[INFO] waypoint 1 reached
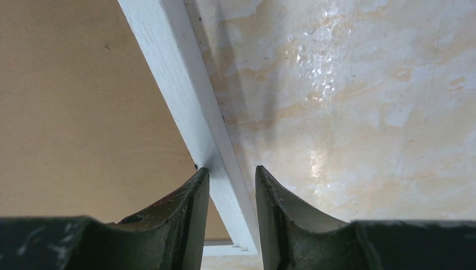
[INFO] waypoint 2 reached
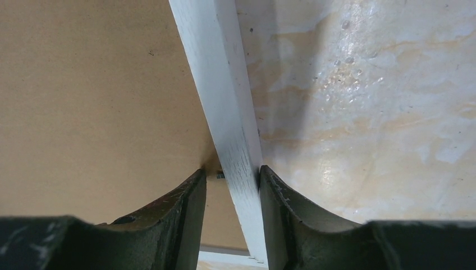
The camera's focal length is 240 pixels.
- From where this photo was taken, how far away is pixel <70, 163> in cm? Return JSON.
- {"estimate_cm": 17.8}
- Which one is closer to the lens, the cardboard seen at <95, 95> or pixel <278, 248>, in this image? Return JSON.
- {"estimate": "pixel <278, 248>"}
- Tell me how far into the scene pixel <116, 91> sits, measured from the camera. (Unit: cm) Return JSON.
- {"estimate_cm": 13.5}
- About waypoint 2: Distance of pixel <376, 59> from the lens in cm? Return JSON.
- {"estimate_cm": 10.8}
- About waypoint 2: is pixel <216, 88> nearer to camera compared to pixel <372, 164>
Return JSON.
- {"estimate": true}
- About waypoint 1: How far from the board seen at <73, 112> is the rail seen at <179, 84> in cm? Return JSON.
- {"estimate_cm": 8.2}
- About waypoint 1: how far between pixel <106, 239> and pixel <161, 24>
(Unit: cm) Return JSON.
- {"estimate_cm": 9.1}
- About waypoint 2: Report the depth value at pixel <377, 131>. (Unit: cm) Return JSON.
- {"estimate_cm": 13.0}
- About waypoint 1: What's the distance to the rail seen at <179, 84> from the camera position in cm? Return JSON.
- {"estimate_cm": 11.8}
